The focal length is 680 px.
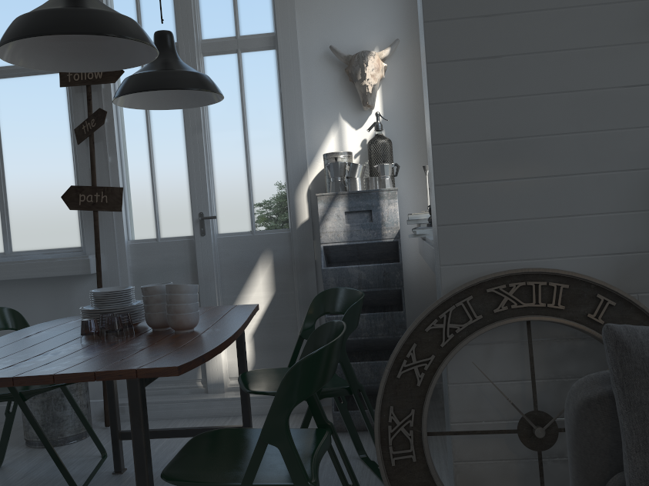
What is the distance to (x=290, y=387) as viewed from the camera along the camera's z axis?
201 centimetres

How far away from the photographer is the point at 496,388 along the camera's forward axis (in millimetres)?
2519

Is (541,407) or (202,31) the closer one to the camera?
(541,407)

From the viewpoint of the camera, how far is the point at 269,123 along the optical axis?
498 centimetres

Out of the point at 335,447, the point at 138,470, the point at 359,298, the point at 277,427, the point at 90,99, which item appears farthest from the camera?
the point at 90,99

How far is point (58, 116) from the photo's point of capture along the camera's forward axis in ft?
16.8

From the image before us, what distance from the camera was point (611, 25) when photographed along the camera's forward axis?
7.96 feet

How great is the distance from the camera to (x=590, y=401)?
6.55 ft

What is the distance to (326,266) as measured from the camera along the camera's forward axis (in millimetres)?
4427

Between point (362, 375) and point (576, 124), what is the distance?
7.53 ft

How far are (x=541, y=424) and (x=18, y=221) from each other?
4.25 metres

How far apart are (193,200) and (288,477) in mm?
3148

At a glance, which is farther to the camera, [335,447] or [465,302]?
[335,447]

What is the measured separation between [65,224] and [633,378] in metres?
4.34

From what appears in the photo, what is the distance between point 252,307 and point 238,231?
152cm

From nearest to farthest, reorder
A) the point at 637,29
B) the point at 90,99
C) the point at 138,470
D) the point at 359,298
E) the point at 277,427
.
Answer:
1. the point at 277,427
2. the point at 138,470
3. the point at 637,29
4. the point at 359,298
5. the point at 90,99

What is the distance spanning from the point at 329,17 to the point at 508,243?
9.56 ft

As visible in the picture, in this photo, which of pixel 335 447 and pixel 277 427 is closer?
pixel 277 427

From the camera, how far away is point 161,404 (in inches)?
193

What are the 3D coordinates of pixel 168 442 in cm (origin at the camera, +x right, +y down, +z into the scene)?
(-101, 129, 438)

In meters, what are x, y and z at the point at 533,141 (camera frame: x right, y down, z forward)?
(0.75, -0.37, 2.47)

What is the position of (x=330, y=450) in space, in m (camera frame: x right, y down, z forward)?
(0.02, 0.80, 2.62)

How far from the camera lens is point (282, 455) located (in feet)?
6.63
